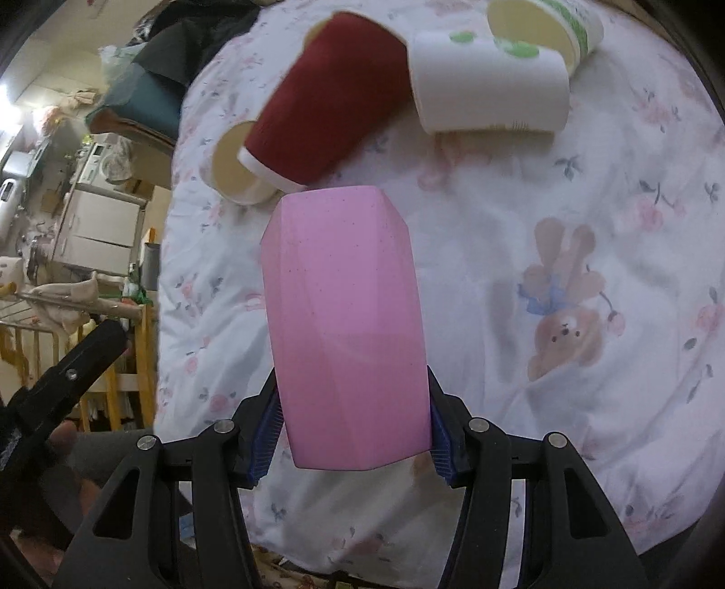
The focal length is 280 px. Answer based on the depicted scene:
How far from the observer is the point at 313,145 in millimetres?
155

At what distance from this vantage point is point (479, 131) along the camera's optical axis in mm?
135

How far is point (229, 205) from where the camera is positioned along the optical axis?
0.248 meters

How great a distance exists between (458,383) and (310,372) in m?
0.080

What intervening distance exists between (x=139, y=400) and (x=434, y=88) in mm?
1855

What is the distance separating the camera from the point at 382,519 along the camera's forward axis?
0.386ft

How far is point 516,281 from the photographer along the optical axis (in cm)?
11.8

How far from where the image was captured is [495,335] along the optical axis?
0.120m

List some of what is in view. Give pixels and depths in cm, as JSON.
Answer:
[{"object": "red ribbed cup", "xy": [326, 100], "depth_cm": 13.3}, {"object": "pink faceted cup", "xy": [345, 326], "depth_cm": 8.4}]

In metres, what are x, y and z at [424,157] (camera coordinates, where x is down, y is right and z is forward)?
(-0.090, 0.046, 0.155)

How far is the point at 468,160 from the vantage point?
0.139 m

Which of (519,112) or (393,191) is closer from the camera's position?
(519,112)

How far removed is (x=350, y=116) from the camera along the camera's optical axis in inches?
5.69

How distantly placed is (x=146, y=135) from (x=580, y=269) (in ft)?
2.106

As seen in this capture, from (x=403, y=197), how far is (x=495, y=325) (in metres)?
0.092

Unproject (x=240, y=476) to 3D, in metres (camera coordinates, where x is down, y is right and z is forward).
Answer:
(0.048, -0.030, 0.061)

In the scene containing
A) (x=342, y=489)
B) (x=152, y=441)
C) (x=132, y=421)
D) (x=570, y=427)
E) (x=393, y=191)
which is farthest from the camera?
(x=132, y=421)

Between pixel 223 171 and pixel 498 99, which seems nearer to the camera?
pixel 498 99
